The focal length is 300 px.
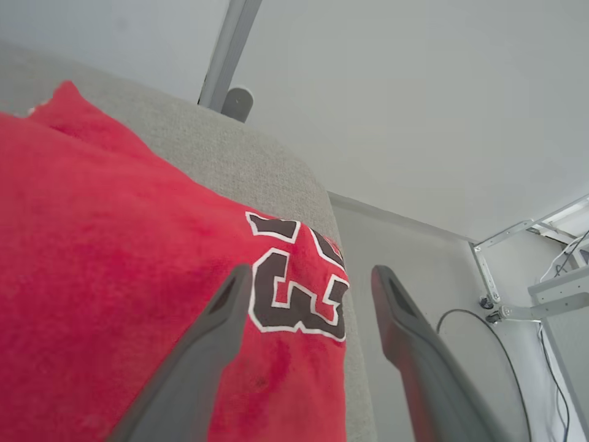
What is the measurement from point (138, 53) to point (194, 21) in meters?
0.078

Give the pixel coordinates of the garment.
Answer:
(69,245)

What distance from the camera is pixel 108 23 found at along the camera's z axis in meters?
0.327

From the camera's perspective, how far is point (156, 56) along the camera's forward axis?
0.368 m

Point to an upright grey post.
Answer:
(225,54)

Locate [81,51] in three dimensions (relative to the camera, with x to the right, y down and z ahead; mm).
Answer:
(-244, -194, 347)

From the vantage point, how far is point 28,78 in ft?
0.715

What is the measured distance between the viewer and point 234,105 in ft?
1.725

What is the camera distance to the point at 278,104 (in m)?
0.544

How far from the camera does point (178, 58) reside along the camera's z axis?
37.5 centimetres

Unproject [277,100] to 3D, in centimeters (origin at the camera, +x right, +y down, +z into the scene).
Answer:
(-3.1, -21.2, 53.6)

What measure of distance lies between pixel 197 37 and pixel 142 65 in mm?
77

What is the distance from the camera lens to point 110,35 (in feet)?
1.110

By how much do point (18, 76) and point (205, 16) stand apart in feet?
0.671

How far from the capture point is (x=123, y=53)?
357mm
